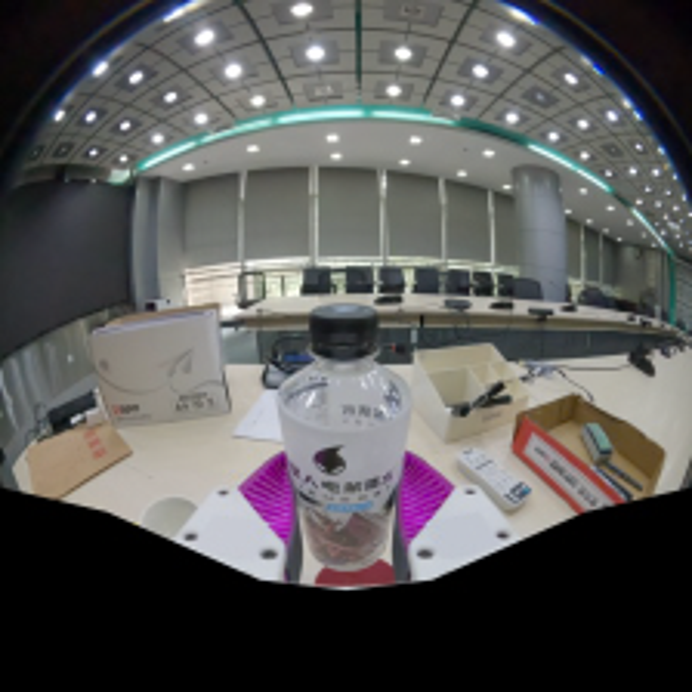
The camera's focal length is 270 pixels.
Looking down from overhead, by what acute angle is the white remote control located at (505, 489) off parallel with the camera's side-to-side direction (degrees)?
around 66 degrees
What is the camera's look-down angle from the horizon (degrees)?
around 17 degrees
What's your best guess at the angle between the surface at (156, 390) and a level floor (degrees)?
around 89 degrees
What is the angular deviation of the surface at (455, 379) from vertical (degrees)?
around 1 degree
